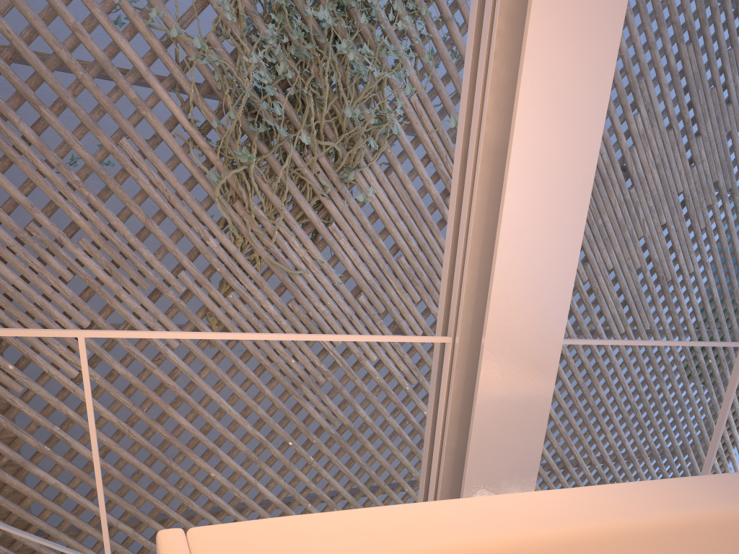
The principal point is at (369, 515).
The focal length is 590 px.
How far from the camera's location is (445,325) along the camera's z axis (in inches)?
40.4

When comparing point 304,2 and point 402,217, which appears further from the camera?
point 402,217

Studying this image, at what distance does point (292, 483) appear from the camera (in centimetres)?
271

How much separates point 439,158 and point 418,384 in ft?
3.04

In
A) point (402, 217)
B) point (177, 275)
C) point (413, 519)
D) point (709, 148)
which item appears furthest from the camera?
point (709, 148)

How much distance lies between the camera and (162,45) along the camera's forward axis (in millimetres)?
1834

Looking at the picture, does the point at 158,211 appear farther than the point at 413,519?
Yes

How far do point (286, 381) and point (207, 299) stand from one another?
44cm

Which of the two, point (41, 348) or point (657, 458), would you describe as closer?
point (41, 348)

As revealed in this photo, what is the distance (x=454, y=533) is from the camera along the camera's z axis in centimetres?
60

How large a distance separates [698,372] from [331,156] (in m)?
2.78

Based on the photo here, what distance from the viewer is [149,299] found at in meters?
2.09

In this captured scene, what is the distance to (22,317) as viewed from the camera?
1925 millimetres

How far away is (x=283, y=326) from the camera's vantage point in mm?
2348

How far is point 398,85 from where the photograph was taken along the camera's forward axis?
2.20 m

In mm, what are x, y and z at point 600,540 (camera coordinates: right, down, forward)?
(250, 27, 641)

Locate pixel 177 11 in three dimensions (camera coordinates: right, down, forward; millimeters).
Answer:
(-595, -1559, 1837)

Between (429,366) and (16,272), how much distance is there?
2.24 metres

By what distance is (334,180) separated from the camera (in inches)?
87.7

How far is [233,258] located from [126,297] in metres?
0.41

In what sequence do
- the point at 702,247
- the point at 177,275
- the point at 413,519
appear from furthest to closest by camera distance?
the point at 702,247
the point at 177,275
the point at 413,519

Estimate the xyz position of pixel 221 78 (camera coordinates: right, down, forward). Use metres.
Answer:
(-0.48, -1.42, 1.92)

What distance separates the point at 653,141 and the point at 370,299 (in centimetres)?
167
